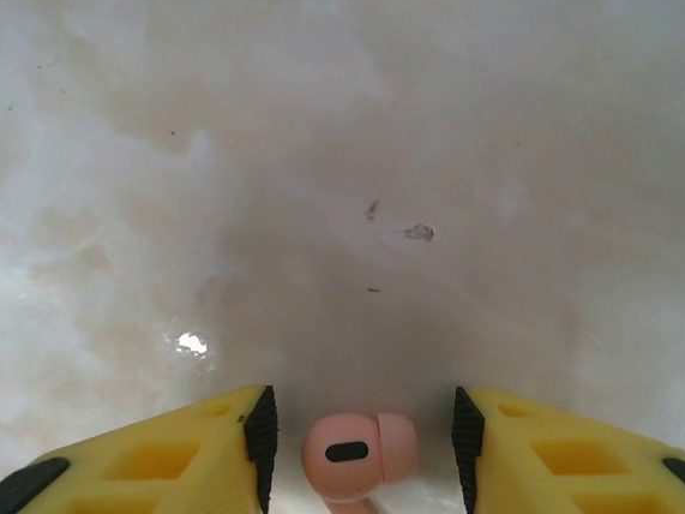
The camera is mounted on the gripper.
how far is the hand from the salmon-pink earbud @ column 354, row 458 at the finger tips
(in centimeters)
1.1cm

